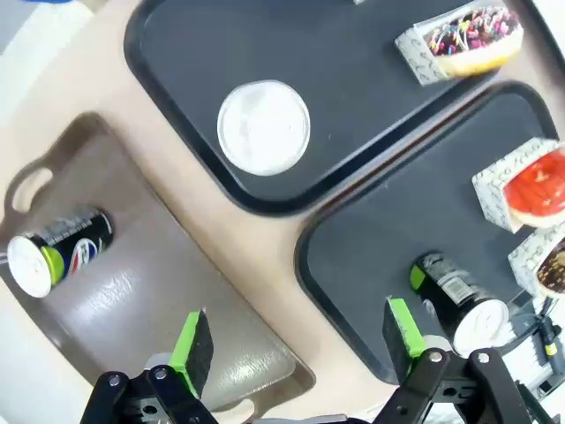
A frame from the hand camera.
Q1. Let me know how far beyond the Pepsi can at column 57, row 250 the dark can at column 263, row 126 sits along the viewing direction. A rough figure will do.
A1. 7cm

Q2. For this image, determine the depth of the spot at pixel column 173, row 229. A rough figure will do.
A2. 31cm

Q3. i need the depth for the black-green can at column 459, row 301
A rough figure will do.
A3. 22cm

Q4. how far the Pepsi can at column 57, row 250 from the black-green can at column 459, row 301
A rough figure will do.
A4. 32cm

